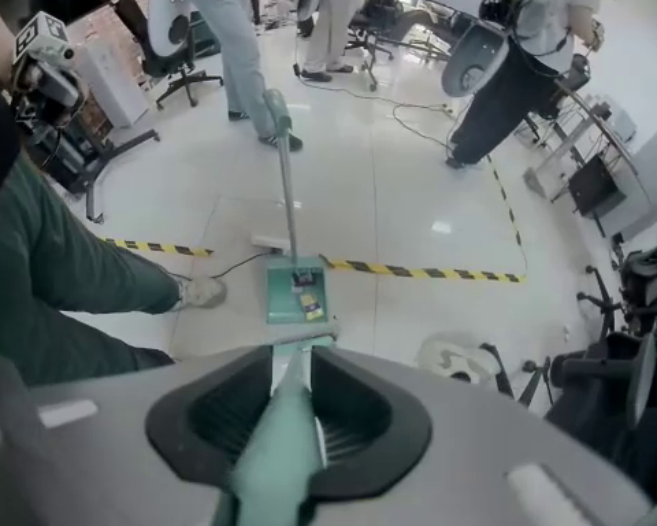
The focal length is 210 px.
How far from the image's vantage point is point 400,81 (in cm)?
160.4

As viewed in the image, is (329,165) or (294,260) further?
(329,165)

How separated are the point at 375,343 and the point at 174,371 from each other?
811mm

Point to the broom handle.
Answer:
(271, 478)

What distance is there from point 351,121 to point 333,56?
0.952m

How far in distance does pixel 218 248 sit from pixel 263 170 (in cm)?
49.8

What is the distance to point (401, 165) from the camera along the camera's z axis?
113.1cm

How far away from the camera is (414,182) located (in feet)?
3.581

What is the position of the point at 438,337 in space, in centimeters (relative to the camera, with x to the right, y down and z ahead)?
(46.4, 31.2, 81.8)

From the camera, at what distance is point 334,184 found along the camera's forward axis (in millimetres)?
1023

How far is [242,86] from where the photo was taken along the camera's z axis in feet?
2.541

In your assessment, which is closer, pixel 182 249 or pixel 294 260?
pixel 294 260

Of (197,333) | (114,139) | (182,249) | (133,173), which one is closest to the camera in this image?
(197,333)

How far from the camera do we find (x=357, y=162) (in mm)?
1098

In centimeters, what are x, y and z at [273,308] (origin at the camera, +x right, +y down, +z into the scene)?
(-21.0, 17.9, 76.8)

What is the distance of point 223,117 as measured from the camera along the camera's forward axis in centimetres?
116.7

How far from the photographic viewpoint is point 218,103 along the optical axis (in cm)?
123.4

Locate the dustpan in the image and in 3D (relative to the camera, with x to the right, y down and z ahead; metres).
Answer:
(279,300), at (-0.186, 0.149, 0.785)

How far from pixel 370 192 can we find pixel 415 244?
34.3 centimetres
